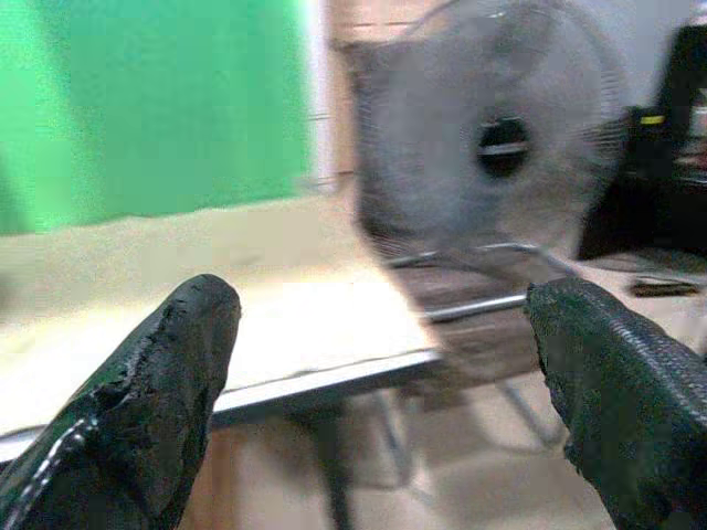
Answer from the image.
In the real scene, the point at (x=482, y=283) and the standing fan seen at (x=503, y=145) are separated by 289 mm, point to point.
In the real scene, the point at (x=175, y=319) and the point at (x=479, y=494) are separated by 997 mm, point to point.
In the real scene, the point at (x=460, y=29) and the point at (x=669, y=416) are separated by 726 mm, point to point.
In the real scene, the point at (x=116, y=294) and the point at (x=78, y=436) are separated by 385 mm, point to point.
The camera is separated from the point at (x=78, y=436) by 56 mm.
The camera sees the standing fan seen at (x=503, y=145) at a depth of 693 mm.
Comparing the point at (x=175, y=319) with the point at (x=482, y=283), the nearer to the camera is the point at (x=175, y=319).
